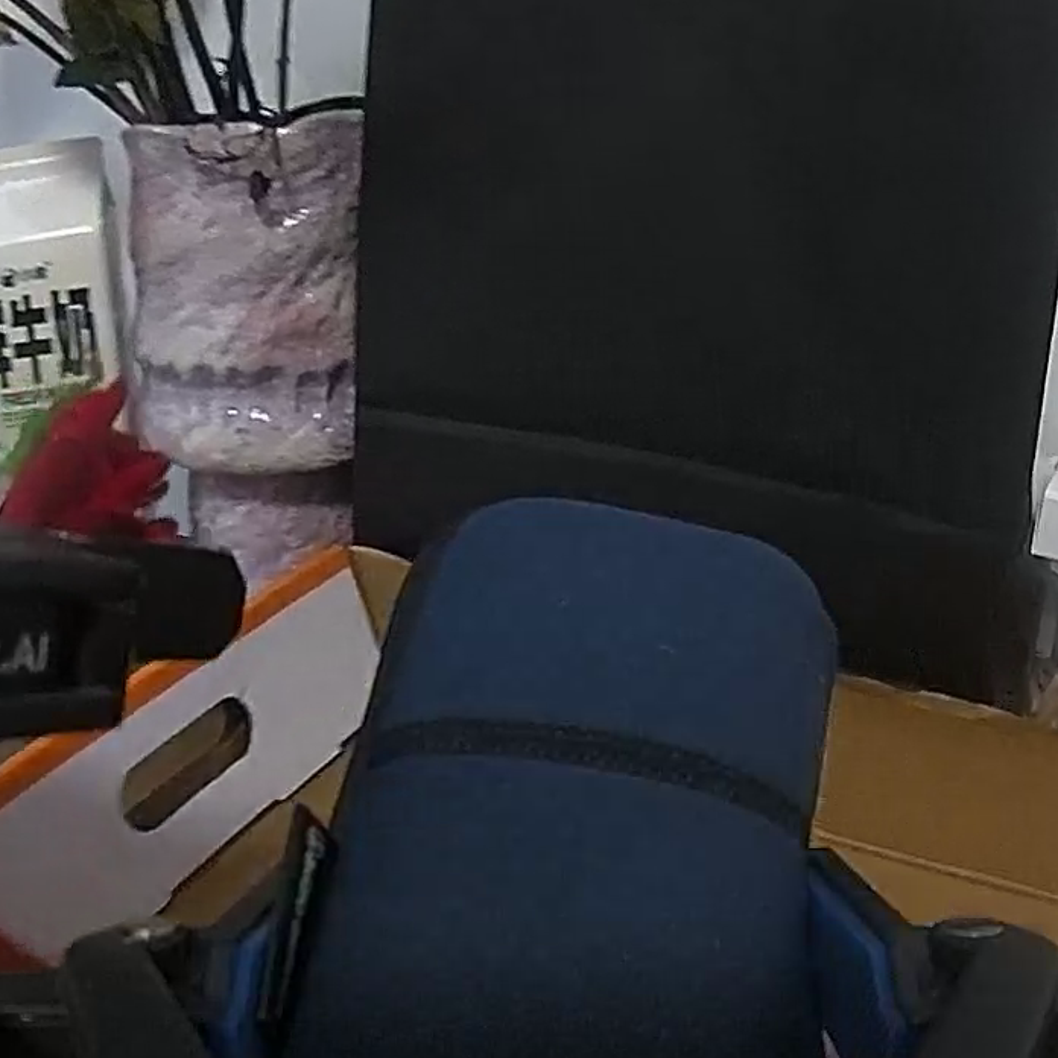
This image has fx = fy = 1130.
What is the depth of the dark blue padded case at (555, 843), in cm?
13.3
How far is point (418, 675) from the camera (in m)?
0.146
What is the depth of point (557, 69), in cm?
34.8
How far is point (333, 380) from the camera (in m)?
0.447
